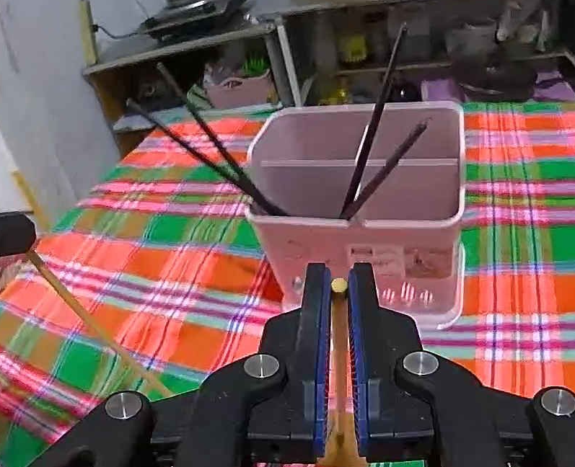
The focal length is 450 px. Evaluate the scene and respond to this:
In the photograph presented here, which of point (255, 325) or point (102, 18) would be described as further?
point (102, 18)

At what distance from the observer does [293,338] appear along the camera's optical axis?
0.308ft

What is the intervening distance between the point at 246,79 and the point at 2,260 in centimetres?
145.0

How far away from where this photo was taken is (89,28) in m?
1.354

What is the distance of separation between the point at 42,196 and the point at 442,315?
4.986 ft

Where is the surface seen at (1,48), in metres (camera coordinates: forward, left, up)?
(1.078, 0.909, 0.521)

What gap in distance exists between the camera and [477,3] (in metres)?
1.367

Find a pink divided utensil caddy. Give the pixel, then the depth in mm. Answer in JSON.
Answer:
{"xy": [358, 245], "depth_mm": 288}

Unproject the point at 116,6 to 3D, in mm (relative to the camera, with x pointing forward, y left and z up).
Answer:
(1525, 716, 877)

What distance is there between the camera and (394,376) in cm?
8.1

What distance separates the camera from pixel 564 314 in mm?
287

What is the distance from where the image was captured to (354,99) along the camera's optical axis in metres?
1.682

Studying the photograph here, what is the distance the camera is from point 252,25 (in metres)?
1.249

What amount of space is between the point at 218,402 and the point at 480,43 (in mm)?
1648

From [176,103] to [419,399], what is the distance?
1.615 metres

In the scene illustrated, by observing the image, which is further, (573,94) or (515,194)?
(573,94)

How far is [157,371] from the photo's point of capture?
1.161 ft

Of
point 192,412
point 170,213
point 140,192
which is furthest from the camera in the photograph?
point 140,192
